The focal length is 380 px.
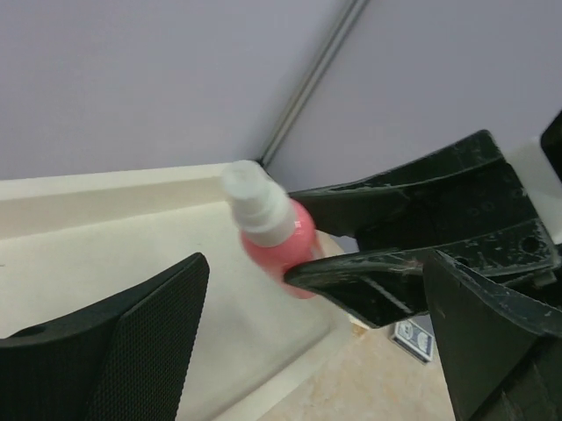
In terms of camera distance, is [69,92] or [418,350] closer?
[69,92]

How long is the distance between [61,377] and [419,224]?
0.185 metres

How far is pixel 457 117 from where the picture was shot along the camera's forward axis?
70.3 cm

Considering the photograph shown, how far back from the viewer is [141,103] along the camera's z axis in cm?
58.9

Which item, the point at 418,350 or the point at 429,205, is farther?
the point at 418,350

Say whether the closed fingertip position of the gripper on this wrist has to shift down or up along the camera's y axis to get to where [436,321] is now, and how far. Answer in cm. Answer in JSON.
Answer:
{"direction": "down", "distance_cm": 1.9}

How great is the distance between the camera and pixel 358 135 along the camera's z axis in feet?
2.735

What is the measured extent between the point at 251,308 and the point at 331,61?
668 millimetres

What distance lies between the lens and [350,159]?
2.823 feet

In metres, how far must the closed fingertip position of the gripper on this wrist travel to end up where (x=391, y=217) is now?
0.083

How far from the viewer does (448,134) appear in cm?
72.2

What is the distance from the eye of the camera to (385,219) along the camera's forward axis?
0.705ft

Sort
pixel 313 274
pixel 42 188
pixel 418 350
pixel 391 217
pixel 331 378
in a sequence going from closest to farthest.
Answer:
pixel 313 274
pixel 391 217
pixel 42 188
pixel 331 378
pixel 418 350

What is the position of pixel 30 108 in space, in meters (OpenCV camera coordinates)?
(-0.295, -0.121, 0.473)

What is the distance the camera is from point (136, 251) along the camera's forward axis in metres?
0.299

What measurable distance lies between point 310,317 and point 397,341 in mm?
460

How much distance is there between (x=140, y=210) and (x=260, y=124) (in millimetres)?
595

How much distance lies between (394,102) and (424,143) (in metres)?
0.106

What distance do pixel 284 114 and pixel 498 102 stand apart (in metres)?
0.467

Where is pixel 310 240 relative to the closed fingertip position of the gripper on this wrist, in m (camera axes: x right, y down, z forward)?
(-0.001, -0.006, 0.015)

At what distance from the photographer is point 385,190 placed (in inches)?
7.59

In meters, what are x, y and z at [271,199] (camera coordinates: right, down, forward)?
(-0.003, -0.004, 0.134)

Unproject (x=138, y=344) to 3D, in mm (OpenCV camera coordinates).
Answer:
(-33, 32, 92)

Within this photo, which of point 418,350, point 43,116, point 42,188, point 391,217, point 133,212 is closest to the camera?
point 391,217

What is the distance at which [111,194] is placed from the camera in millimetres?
288

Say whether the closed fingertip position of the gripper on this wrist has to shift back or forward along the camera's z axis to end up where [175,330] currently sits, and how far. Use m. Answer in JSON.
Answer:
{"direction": "back", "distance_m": 0.034}
